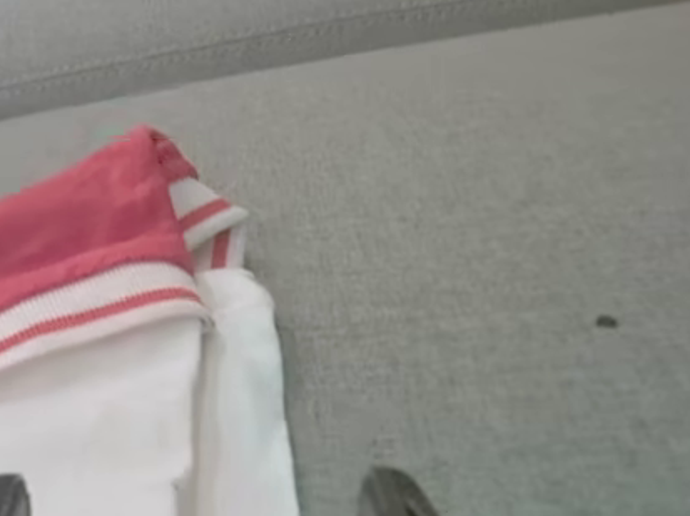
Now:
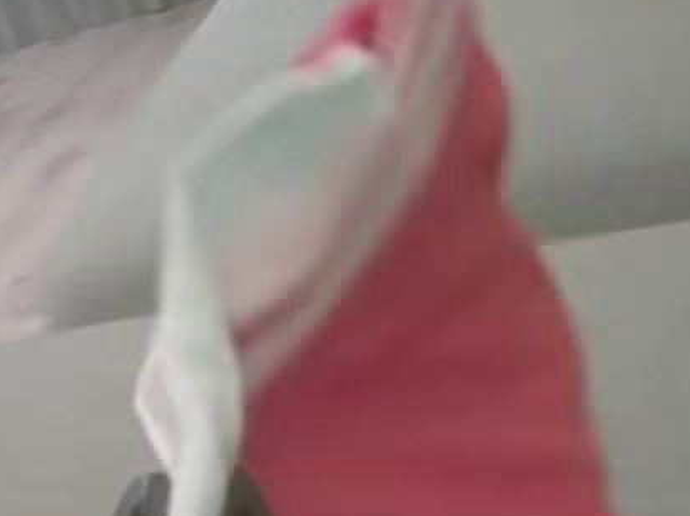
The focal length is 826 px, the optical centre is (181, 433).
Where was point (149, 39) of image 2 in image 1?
out of view
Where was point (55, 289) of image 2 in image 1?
out of view
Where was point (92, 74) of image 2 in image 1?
out of view
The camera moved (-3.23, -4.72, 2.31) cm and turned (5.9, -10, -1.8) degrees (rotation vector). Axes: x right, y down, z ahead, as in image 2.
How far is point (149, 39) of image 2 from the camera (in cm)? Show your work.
Match in image 1: out of view, so can't triangulate
Estimated depth ≈ 291.1 cm
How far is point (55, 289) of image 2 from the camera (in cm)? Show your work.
Match in image 1: out of view, so can't triangulate
Estimated depth ≈ 57.5 cm
